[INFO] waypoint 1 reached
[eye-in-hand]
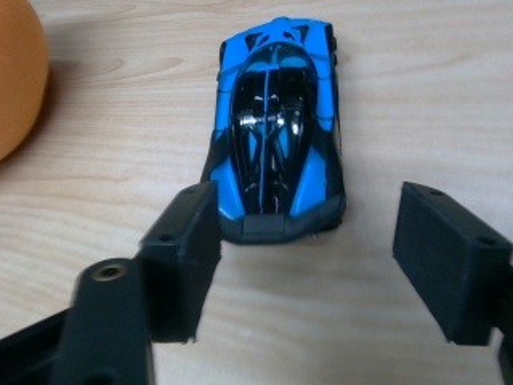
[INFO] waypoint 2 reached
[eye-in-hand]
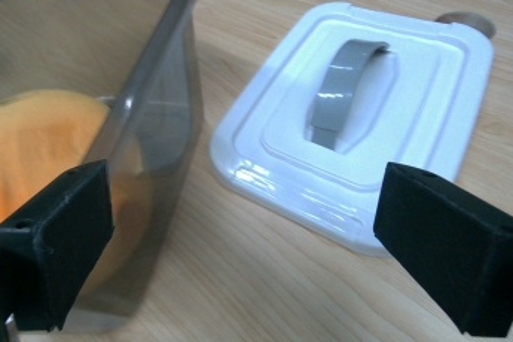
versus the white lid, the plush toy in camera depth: closer
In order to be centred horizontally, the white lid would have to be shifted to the left.
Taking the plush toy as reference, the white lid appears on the right side in the photo.
